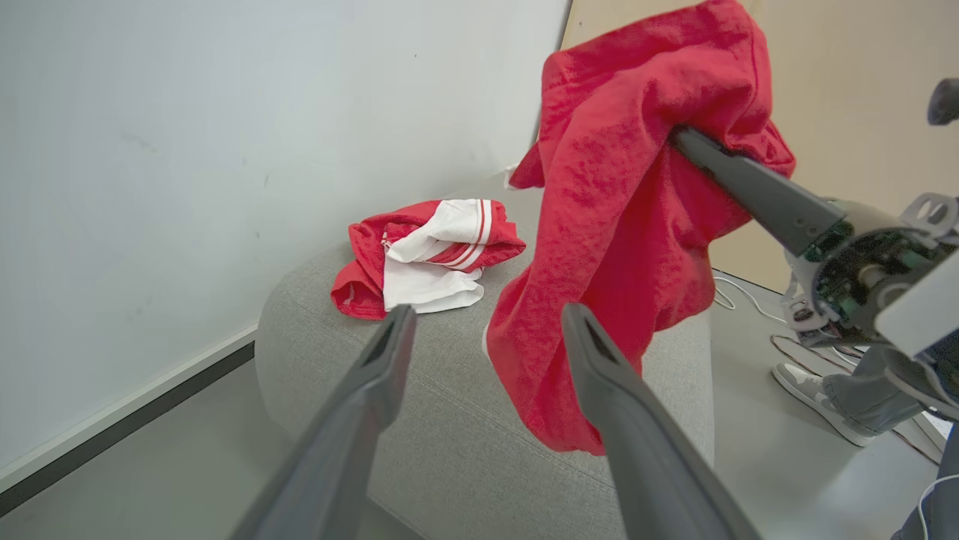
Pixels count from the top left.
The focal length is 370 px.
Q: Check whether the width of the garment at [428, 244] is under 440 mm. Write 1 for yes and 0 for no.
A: 1
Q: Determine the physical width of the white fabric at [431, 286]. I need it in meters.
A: 0.11 m.
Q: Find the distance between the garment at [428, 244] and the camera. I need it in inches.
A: 17 in.
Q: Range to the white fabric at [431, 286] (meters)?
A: 0.44 m.
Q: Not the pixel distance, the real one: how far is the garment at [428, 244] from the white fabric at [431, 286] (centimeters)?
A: 5 cm.
